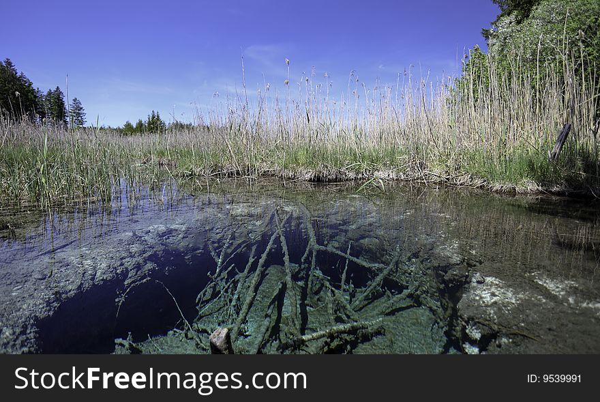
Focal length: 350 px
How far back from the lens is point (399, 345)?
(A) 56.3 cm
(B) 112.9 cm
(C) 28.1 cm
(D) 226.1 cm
D
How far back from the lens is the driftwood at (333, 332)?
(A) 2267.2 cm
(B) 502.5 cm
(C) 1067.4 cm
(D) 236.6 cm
D
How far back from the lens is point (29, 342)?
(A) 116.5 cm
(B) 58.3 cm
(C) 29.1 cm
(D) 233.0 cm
D
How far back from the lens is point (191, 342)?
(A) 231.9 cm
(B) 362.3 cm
A
